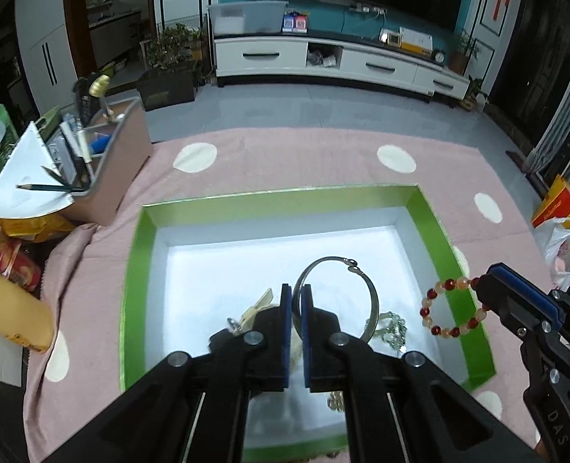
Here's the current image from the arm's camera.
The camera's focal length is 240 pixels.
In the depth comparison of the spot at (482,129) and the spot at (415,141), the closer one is the spot at (415,141).
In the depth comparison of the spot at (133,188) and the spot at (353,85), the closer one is the spot at (133,188).
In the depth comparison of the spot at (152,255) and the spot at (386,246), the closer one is the spot at (152,255).
